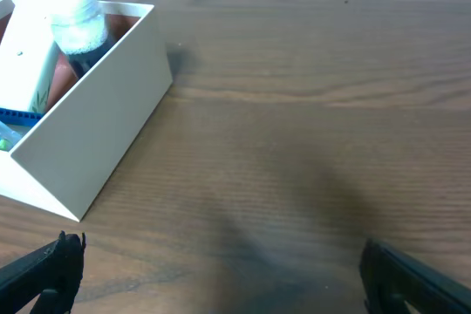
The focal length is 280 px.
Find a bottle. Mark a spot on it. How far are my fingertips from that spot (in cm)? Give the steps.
Where the fingertips would meet: pixel (219, 259), depth ≈ 9.5 cm
Bottle: pixel (84, 38), depth ≈ 22.6 cm
Forward = object depth − fingertip depth = 22.6 − 9.5 = 13.1 cm
Right of the fingertips ≈ -10.9 cm
Down from the fingertips ≈ -12.9 cm
Distance = √(forward² + right² + down²) = √(13.1² + (-10.9)² + (-12.9)²) = 21.4 cm
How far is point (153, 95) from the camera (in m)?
0.302
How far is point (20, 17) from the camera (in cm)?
28.0
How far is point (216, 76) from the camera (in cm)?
34.1
